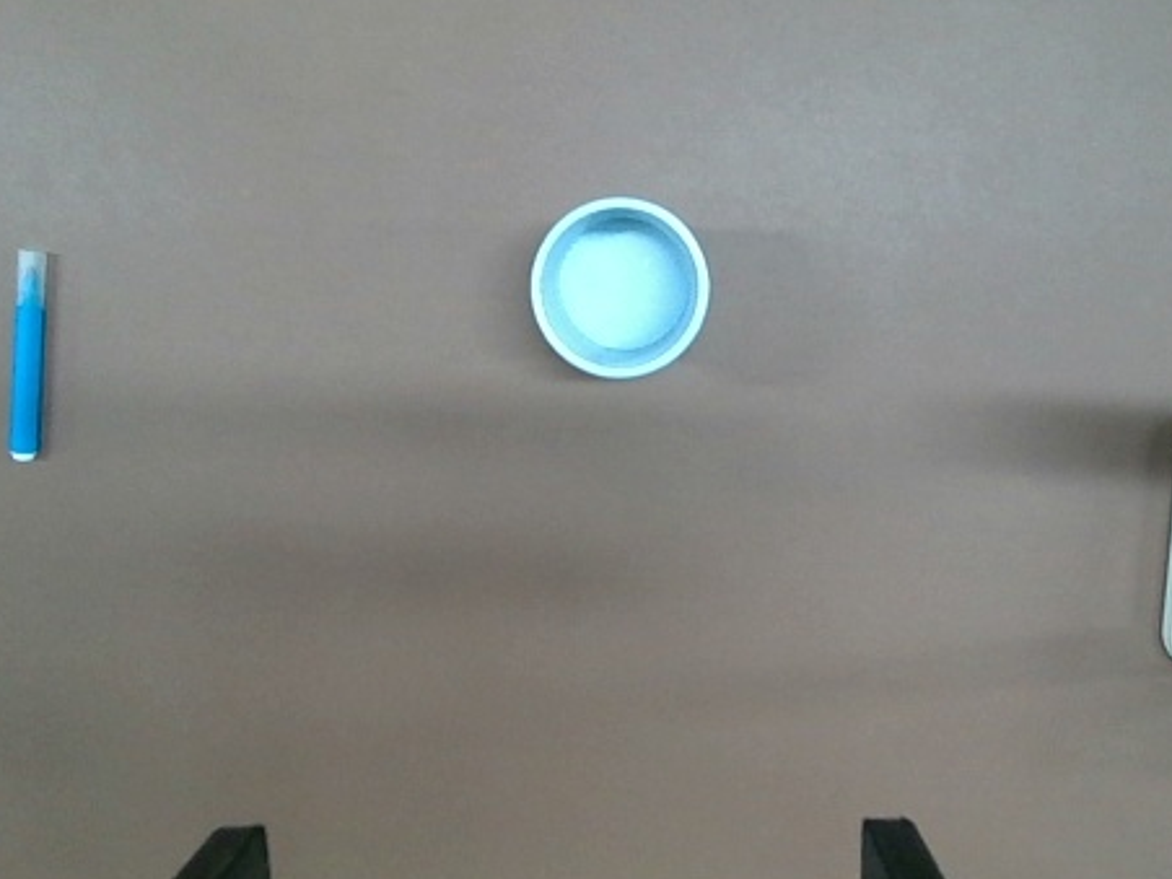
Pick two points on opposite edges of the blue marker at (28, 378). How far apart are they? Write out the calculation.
Physical span ~ 13.1 cm
Edge pixels: (25, 460), (33, 250)
Apparent span = sqrt((33 - 25)**2 + (460 - 250)**2) = 210 px
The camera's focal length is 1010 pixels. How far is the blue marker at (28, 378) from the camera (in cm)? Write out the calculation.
Depth = focal length * physical span / apparent span = 1010 * 13.1 / 210 = 63.0 cm
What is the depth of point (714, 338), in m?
0.604
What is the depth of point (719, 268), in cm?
59.5
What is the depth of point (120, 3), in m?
0.581
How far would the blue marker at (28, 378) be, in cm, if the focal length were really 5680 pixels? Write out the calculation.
Depth = focal length * physical span / apparent span = 5680 * 13.1 / 210 = 354.3 cm
